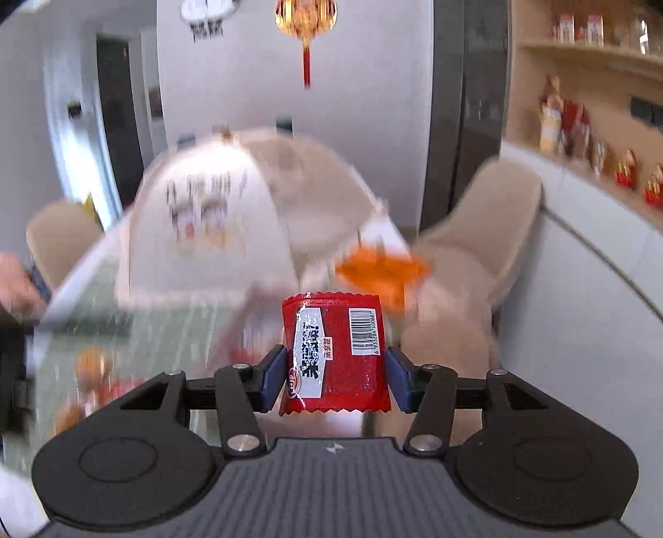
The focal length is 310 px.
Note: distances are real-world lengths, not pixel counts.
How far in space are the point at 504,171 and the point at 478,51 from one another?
73.1cm

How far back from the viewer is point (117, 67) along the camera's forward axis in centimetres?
242.0

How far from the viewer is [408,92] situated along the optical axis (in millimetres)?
1781

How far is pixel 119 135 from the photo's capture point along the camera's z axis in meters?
2.774

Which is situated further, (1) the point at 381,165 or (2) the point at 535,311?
(1) the point at 381,165

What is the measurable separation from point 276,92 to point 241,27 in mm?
530

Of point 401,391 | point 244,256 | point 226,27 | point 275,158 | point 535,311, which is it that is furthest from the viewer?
point 226,27

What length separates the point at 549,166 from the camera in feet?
2.912

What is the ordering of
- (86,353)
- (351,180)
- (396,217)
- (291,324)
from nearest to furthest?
(291,324), (86,353), (351,180), (396,217)

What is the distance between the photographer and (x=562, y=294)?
906mm

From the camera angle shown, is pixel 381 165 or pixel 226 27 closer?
pixel 226 27

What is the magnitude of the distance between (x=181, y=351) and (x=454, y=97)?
1.847 meters

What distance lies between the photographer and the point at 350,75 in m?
1.689

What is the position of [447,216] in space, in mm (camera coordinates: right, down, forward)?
(728, -402, 1875)

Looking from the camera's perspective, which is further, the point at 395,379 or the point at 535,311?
the point at 535,311

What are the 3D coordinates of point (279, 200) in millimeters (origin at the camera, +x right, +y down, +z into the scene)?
(-107, -153, 584)

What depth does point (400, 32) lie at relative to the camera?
59.60 inches

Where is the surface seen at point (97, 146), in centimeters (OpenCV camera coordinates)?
(-245.7, -137.4, 228.7)

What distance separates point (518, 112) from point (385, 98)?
1.002m

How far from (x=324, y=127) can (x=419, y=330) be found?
186.3cm

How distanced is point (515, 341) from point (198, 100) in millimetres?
2276

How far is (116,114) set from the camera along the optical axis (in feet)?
8.635

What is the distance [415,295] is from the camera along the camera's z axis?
0.438 metres
